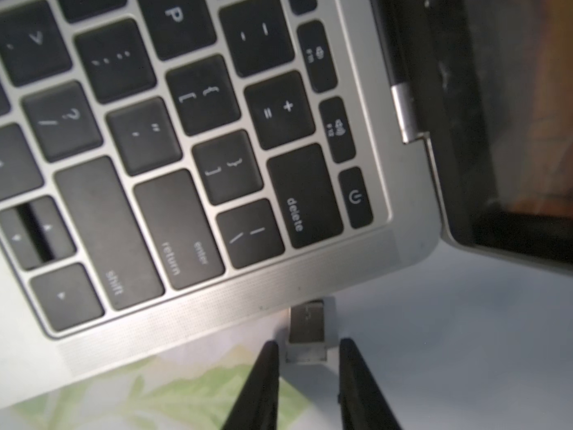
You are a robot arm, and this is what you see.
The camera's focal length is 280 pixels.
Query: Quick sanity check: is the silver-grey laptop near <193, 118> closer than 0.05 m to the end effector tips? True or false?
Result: False
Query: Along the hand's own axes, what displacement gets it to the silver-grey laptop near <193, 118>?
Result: Left: 0.030 m, up: 0.071 m and forward: 0.013 m
